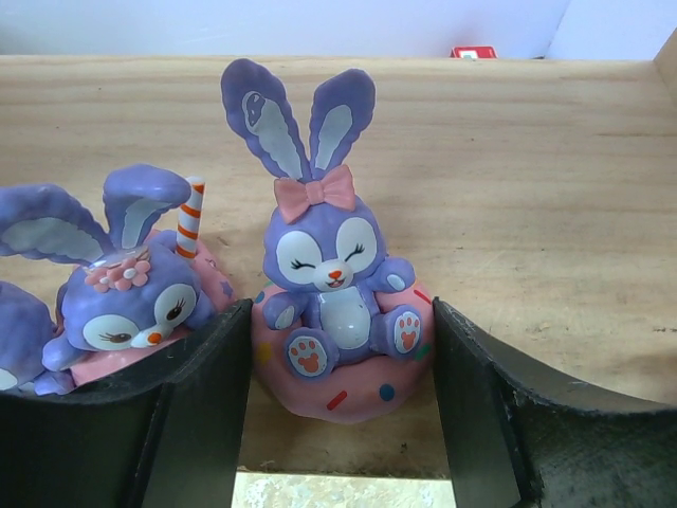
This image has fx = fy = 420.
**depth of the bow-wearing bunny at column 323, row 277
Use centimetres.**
11.5 centimetres

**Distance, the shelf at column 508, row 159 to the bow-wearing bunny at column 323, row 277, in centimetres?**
11.8 centimetres

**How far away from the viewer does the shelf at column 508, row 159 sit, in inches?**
7.3 inches

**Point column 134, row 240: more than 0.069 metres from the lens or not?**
yes

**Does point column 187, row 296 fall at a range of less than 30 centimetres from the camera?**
yes

